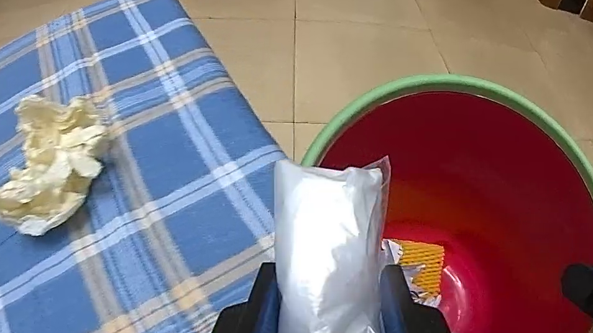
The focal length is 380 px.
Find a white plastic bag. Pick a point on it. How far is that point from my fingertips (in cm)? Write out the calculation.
Where the fingertips would meet: pixel (335, 276), depth ≈ 13.1 cm
White plastic bag: pixel (328, 212), depth ≈ 11.3 cm
Forward = object depth − fingertip depth = 11.3 − 13.1 = -1.8 cm
Right of the fingertips ≈ -0.2 cm
Down from the fingertips ≈ -2.4 cm
Total distance = √(forward² + right² + down²) = √((-1.8)² + (-0.2)² + (-2.4)²) = 3.0 cm
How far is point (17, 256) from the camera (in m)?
0.149
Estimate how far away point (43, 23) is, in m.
1.148
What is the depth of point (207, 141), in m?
0.207
